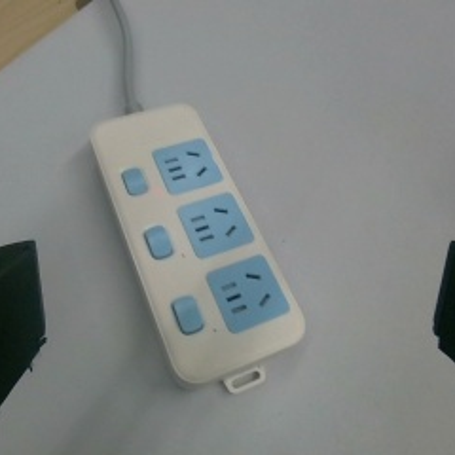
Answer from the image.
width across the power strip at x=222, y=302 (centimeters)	6.8
